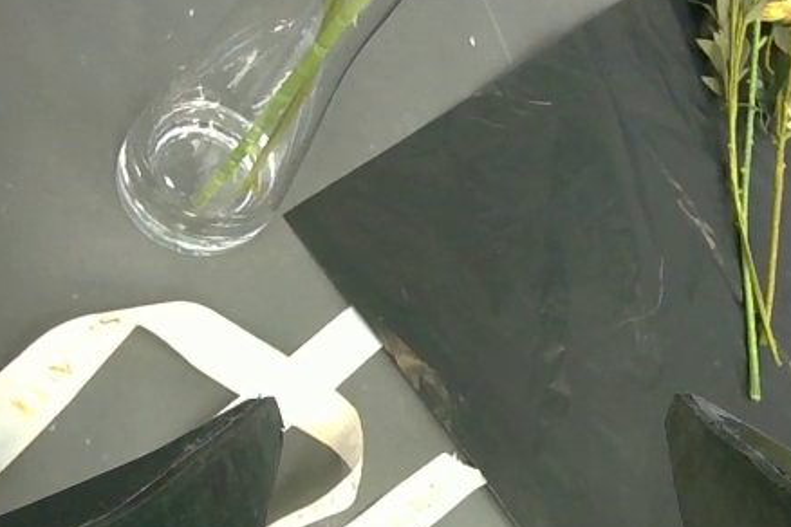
Operator: To centre the ribbon located at column 60, row 361 in the shot, which way should the camera pan, right or left?
Robot: Left.
Operator: If the ribbon located at column 60, row 361 gets towed away from the middle of the image, which side goes first, right or left?
Robot: Left.
